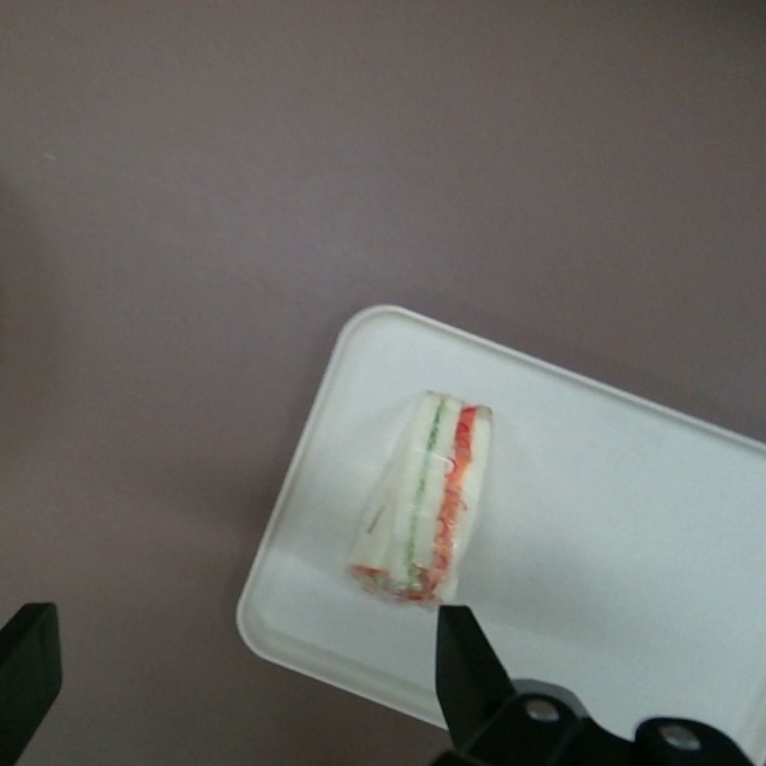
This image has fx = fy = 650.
which closer to hand, the sandwich or the cream tray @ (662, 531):
sandwich
